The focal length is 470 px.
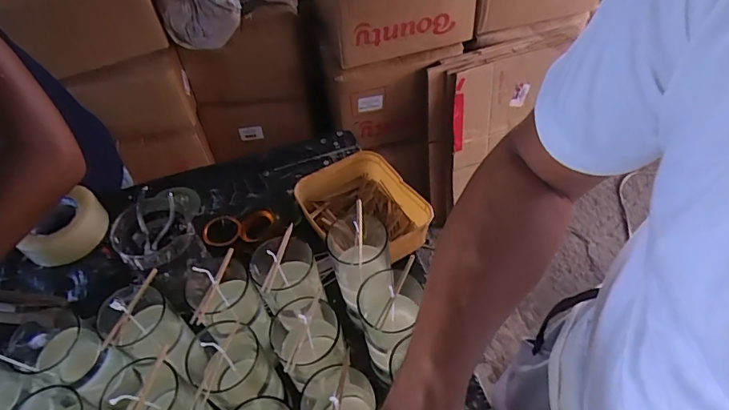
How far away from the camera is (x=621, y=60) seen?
26.4 cm

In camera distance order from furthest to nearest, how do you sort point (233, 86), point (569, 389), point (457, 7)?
point (233, 86)
point (457, 7)
point (569, 389)

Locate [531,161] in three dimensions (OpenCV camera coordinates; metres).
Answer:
(0.132, -0.035, 0.368)

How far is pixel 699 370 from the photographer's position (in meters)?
0.24

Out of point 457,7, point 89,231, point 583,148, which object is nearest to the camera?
point 583,148

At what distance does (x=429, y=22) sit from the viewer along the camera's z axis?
1.27 meters

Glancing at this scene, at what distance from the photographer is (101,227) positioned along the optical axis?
819 mm

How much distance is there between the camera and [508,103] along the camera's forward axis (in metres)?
1.45

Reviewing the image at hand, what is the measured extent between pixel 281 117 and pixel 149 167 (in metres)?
0.49

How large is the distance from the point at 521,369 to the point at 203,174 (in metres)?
0.65

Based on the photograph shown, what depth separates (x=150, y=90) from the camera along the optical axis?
139.3 centimetres

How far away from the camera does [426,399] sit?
30.5cm

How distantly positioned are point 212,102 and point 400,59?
2.228 feet

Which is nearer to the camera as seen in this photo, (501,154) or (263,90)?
(501,154)

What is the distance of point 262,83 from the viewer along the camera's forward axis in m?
1.56

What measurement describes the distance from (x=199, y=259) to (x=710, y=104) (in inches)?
24.33

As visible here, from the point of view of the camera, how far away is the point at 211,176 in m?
0.90

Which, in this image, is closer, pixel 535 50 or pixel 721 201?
pixel 721 201

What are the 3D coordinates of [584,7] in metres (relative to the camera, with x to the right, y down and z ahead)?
(0.629, -0.565, 1.331)

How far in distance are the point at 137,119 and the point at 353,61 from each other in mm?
697

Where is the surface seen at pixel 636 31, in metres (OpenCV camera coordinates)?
(0.147, -0.094, 0.251)

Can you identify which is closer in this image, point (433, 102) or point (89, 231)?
point (89, 231)

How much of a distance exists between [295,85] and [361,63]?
0.34m
